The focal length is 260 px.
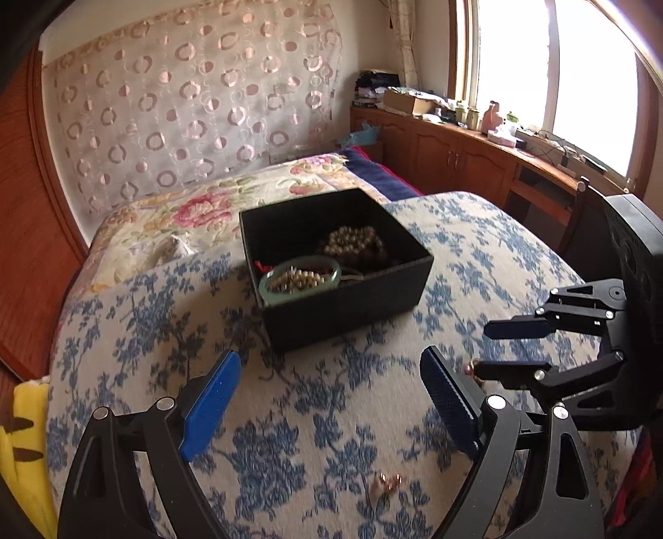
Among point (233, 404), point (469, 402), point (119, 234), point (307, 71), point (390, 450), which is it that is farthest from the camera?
point (307, 71)

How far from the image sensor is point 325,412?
6.05 inches

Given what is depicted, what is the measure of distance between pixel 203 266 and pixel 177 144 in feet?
5.971

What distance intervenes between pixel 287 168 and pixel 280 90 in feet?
3.120

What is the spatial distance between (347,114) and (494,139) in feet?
4.355

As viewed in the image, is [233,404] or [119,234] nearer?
[233,404]

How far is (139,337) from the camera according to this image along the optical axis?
0.622ft

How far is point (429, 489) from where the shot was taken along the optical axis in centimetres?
11.0

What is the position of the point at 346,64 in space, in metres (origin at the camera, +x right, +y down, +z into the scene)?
(0.129, -1.806, 1.540)

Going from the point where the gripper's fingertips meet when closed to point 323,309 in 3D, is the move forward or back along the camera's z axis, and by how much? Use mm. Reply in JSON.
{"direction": "forward", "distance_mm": 34}

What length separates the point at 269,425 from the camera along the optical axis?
0.478 ft

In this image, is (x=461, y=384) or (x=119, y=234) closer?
(x=461, y=384)

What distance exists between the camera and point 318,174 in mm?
1157

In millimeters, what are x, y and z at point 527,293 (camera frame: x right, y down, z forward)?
(220, 13, 223)

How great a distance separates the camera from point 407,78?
1480 mm

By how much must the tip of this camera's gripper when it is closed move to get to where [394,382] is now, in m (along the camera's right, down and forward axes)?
(0.045, 0.037, 0.038)

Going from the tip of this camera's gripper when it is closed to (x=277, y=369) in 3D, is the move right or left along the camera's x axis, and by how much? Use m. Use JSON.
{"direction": "left", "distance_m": 0.039}

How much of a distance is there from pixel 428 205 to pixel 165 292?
14.35 inches

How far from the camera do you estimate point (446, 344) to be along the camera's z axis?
0.188 m

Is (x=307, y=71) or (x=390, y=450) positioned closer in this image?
(x=390, y=450)

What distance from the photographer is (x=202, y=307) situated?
21.7 cm

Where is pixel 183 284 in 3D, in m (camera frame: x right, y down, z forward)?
(-0.157, 0.002, 0.239)

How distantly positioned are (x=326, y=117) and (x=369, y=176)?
112.5 cm

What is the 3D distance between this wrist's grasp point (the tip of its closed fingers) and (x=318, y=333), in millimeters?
53

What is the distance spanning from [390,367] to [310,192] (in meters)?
0.957

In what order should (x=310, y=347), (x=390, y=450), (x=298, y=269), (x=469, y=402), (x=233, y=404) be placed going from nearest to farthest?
(x=469, y=402) < (x=390, y=450) < (x=233, y=404) < (x=310, y=347) < (x=298, y=269)

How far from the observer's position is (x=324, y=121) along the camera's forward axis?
181.6 cm
